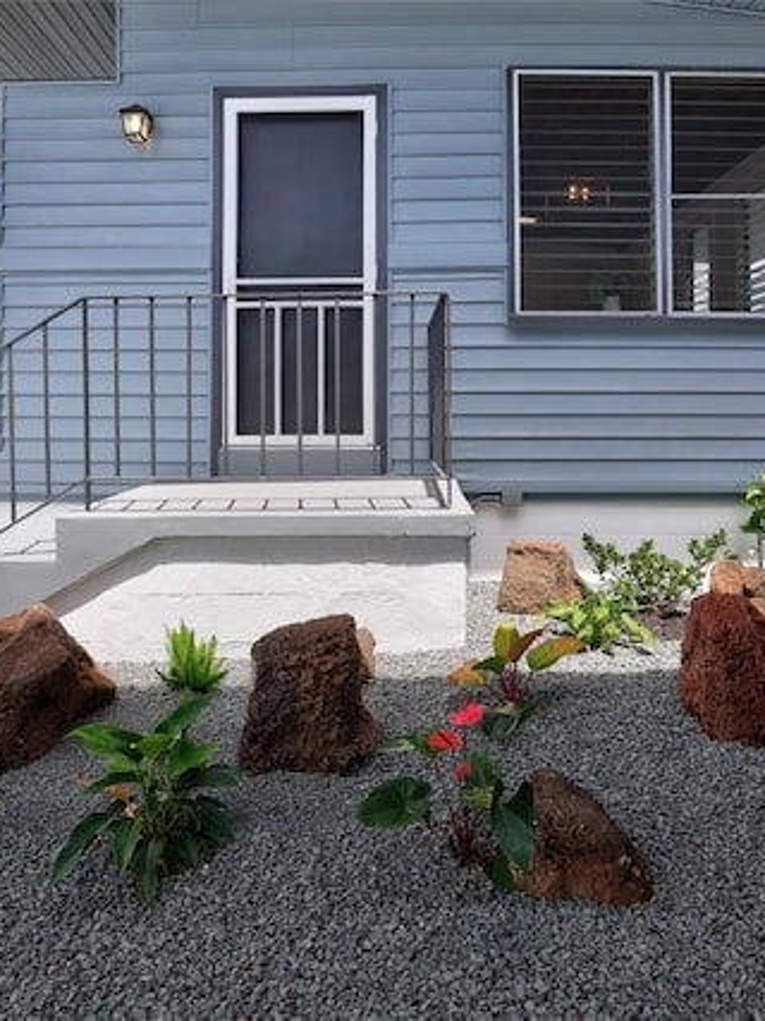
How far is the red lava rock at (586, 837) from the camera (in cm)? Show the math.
Opposite edges: (551, 768), (551, 900)
Real span ≈ 26.7 cm
Span in pixels = 900 − 768 = 132 px
Focal length ≈ 850 px
Distance = focal length × real span / span in pixels = 850 × 26.7 / 132 = 171.9 cm
